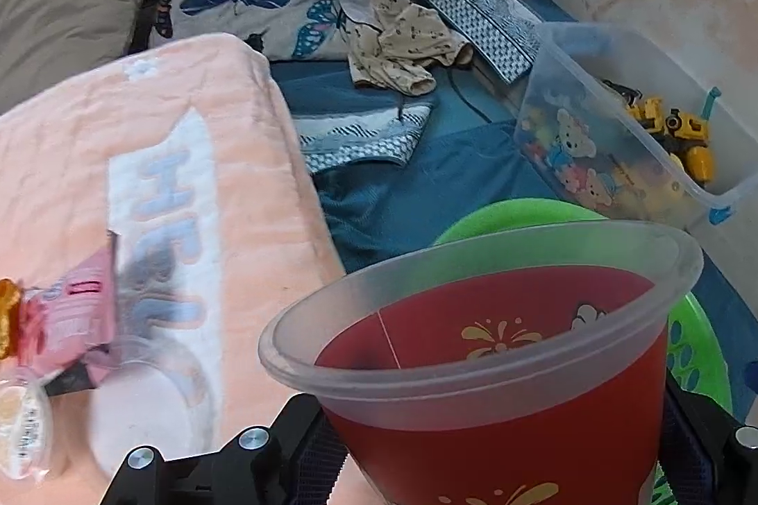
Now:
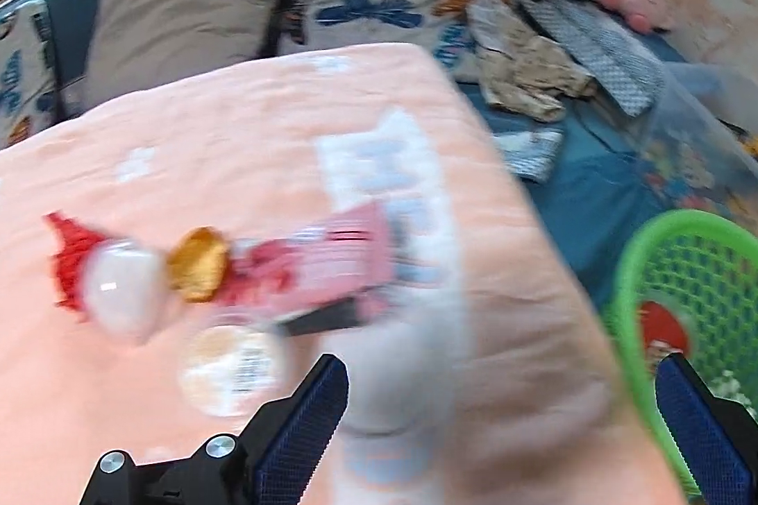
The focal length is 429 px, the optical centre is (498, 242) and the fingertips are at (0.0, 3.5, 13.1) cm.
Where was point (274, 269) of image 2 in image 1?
[34, 327]
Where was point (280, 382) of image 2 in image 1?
[42, 446]
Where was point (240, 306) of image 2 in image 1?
[22, 365]
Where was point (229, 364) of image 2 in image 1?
[18, 426]
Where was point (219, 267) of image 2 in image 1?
[8, 323]
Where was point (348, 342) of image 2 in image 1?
[104, 399]
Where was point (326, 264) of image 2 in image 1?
[64, 323]
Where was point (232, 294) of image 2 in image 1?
[19, 351]
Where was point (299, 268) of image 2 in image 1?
[46, 328]
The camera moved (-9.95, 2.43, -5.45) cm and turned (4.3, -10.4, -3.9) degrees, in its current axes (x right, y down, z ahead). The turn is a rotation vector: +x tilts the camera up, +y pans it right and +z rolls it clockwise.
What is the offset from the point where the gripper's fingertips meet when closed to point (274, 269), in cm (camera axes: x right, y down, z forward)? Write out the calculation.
In image 1: (34, 327)
Lens distortion: too large to triangulate
Depth by eye ≈ 21.1 cm
Right of the camera ≈ -12.2 cm
Down from the camera ≈ 1.5 cm
From the fingertips = (right, down, depth) - fingertips = (-12.2, 1.5, 21.1) - (0.0, 3.5, 13.1) = (-12.2, -2.0, 8.0) cm
Between the fingers? no
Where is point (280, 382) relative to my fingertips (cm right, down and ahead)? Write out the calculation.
In image 1: (42, 446)
Lens distortion: too large to triangulate
Depth by eye ≈ 18.9 cm
Right of the camera ≈ -11.1 cm
Down from the camera ≈ 7.1 cm
From the fingertips = (right, down, depth) - fingertips = (-11.1, 7.1, 18.9) - (0.0, 3.5, 13.1) = (-11.1, 3.6, 5.8) cm
Between the fingers? no
